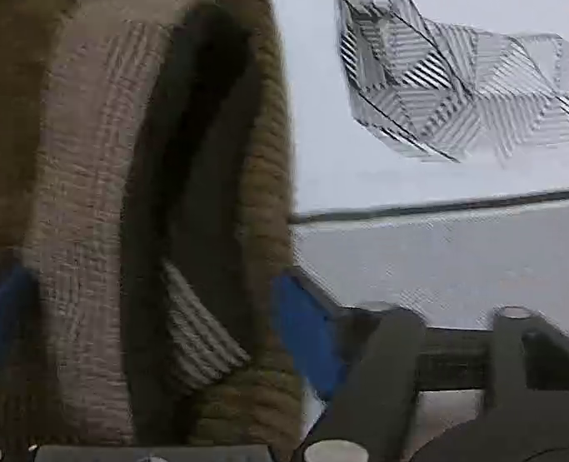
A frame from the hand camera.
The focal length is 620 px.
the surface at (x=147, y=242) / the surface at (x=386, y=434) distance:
9 centimetres
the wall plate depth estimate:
Not visible
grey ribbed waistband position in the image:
(x=102, y=154)
